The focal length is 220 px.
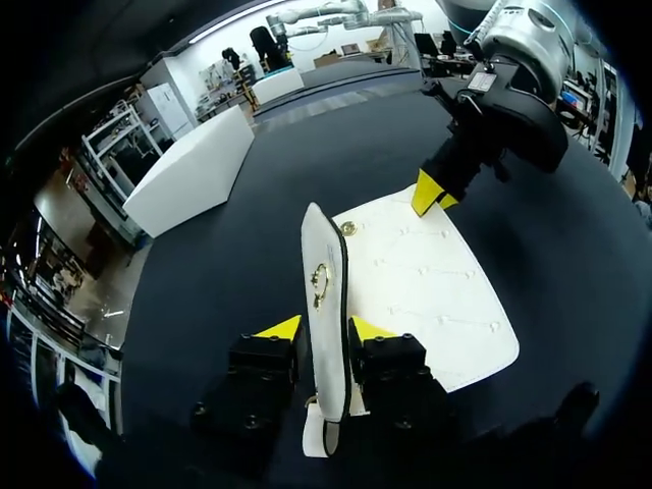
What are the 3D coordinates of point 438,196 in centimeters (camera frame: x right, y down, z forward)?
(10.9, -4.5, 18.5)

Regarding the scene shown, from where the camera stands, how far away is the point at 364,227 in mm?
218

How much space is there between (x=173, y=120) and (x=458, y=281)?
4.89 m

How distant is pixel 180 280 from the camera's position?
0.34 metres

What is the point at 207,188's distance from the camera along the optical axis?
1.359 feet

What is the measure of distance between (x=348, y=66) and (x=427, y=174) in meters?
2.06

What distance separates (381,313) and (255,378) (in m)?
0.12

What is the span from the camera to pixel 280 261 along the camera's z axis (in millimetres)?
294

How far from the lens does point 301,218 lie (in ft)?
1.10

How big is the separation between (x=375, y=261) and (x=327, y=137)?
1.395 feet

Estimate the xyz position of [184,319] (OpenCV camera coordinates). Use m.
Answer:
(-0.227, 0.123, 0.279)

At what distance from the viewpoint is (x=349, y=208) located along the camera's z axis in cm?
31.9

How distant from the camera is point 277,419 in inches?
1.93

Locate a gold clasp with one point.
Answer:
[321, 280]

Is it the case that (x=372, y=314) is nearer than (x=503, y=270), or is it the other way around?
(x=372, y=314)

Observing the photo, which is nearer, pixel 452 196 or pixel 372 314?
pixel 372 314

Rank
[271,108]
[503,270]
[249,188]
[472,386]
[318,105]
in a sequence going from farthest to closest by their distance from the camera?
[271,108]
[318,105]
[249,188]
[503,270]
[472,386]

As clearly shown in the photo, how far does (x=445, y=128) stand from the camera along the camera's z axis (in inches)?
15.59
